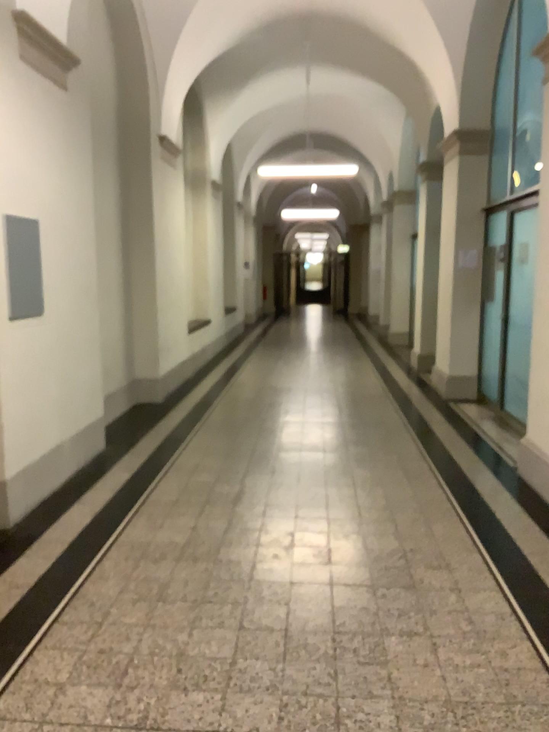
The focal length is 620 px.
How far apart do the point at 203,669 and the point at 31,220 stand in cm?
276

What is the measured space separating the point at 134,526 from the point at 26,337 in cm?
133

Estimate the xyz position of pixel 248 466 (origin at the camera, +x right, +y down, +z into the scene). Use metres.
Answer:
(-0.19, 0.83, 4.73)

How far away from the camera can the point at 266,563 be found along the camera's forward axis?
10.6 ft

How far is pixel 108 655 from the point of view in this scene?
2.45m

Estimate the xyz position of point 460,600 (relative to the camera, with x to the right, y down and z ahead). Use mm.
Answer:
(867, 1124, 2857)

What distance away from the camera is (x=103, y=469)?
4656mm

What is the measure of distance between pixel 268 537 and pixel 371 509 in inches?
30.6

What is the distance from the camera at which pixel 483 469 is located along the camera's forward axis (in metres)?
4.67

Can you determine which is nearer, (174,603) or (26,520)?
(174,603)

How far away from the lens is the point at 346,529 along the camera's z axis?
365cm

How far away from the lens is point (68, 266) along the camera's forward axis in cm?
443

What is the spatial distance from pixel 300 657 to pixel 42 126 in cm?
349

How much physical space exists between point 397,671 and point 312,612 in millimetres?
516

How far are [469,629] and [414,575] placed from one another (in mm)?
495

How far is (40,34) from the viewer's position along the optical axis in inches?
154

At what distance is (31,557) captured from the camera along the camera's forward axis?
10.7ft

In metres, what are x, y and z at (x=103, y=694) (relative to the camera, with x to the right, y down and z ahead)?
(-0.62, 1.22, 2.23)

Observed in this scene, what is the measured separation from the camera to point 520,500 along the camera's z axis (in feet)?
13.3
